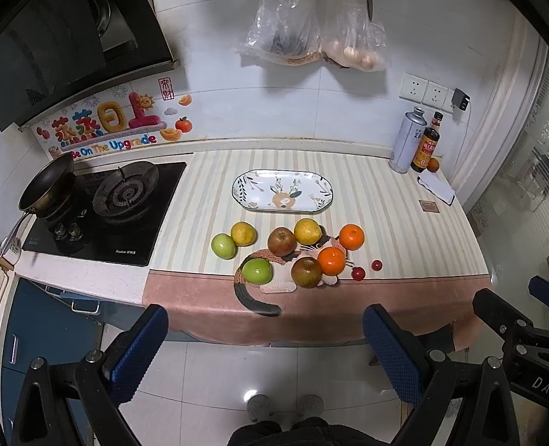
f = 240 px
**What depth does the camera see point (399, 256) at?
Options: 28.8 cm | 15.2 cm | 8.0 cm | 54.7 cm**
54.7 cm

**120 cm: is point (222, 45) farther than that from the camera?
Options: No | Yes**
No

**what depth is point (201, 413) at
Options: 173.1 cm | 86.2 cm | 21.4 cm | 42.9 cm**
86.2 cm

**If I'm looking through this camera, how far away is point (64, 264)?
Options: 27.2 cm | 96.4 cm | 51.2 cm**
51.2 cm

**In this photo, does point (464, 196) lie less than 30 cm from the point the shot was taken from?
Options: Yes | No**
No

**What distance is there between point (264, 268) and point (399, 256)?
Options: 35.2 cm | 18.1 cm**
35.2 cm

